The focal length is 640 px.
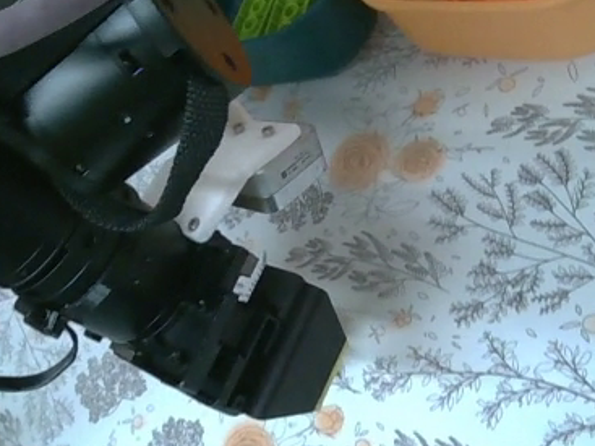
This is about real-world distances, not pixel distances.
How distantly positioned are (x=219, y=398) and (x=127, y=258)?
0.063m

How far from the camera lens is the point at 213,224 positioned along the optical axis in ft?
0.861

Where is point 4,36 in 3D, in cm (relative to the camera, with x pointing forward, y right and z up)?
(13.3, -6.2, 3.9)

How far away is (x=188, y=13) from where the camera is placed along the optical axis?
0.577 ft

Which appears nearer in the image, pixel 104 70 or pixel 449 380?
pixel 104 70

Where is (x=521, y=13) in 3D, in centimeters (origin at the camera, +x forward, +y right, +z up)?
(31.2, 10.6, 9.8)

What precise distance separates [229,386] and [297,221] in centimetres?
19.1

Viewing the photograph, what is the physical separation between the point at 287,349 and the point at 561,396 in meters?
0.135

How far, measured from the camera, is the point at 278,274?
26.3 cm

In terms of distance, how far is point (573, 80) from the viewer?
35.3cm

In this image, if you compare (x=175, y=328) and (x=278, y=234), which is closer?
(x=175, y=328)

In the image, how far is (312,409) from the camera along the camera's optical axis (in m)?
0.275

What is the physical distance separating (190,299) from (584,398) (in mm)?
184

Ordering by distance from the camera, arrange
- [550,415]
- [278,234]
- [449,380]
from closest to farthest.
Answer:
[550,415] < [449,380] < [278,234]

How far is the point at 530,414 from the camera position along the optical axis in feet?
0.969

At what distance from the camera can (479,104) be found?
1.242 ft

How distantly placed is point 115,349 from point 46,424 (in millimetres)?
257

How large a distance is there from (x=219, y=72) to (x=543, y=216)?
0.220 meters

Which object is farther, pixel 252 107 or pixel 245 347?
pixel 252 107

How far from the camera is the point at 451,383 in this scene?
321mm

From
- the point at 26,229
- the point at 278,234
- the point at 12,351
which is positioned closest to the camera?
the point at 26,229

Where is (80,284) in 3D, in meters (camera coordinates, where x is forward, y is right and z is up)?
(0.219, -0.077, -0.022)

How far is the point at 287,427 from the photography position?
0.360 meters
